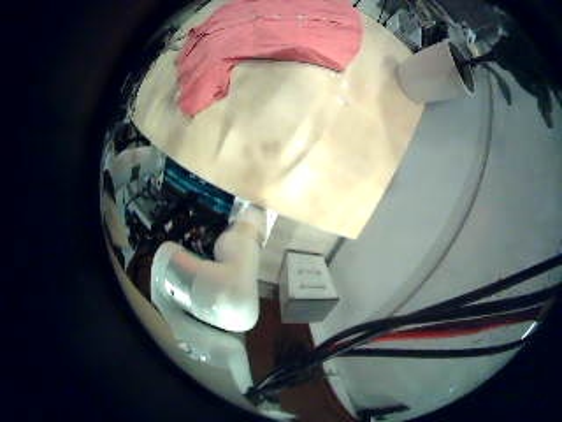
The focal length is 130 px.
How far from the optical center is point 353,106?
0.334 m

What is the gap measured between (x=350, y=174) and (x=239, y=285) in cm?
35.3

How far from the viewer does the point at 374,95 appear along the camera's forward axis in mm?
343

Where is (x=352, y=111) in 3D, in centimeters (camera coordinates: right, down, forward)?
(4.1, -20.7, 33.7)

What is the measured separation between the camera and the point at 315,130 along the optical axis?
322 mm

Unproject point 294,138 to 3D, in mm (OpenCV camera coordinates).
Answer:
(-109, -120, 310)

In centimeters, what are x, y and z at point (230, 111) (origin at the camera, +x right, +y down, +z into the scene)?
(-26.3, -18.3, 23.9)

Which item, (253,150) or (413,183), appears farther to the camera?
(413,183)

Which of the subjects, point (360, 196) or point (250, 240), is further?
point (360, 196)

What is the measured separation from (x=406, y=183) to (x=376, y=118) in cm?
66.8

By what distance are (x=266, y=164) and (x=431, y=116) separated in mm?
1193

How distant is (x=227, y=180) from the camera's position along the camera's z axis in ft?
0.918

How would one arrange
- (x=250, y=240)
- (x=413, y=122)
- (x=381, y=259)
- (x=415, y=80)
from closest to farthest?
(x=250, y=240)
(x=415, y=80)
(x=413, y=122)
(x=381, y=259)

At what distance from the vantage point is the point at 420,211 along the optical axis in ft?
2.348

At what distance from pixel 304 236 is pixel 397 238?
2.842 ft

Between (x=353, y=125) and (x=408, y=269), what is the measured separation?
2.616 ft

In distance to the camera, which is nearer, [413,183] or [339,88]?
[339,88]

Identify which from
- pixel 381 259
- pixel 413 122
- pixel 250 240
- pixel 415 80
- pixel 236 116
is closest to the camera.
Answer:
pixel 250 240

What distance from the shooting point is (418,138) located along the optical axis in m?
0.910

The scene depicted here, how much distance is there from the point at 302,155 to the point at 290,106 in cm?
13.0

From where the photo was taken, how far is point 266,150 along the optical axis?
0.972 feet

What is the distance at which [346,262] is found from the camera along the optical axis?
1.068 meters

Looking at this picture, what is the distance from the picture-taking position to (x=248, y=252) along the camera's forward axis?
183 millimetres
